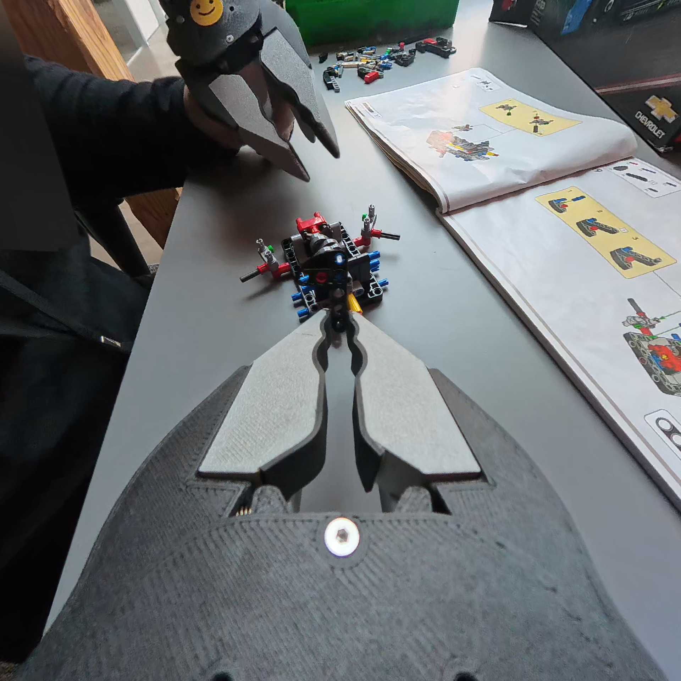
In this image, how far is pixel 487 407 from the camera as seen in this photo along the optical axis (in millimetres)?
168

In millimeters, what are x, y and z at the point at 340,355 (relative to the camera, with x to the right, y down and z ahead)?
(0, 11, 195)

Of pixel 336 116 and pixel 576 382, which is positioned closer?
pixel 576 382

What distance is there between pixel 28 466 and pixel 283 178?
0.320 m

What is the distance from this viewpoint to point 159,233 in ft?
3.480

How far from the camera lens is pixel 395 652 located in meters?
0.038

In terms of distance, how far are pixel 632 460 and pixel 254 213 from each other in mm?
333

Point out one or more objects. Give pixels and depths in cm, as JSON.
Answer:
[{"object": "green bin", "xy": [368, 18], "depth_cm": 48.2}, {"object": "black angled beam", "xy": [330, 274], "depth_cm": 13.1}]

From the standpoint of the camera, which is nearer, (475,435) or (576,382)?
(475,435)

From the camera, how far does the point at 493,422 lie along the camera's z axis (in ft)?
0.251

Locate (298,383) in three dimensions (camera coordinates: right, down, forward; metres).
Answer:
(-0.013, 0.014, 0.089)

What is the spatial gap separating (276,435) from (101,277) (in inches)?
12.12

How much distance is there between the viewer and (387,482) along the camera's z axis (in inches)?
2.80

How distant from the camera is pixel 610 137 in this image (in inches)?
10.08

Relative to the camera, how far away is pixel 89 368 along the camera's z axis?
221 mm

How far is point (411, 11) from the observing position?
0.474 m

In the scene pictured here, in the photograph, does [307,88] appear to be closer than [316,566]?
No

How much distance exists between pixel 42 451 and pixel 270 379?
21.4 cm
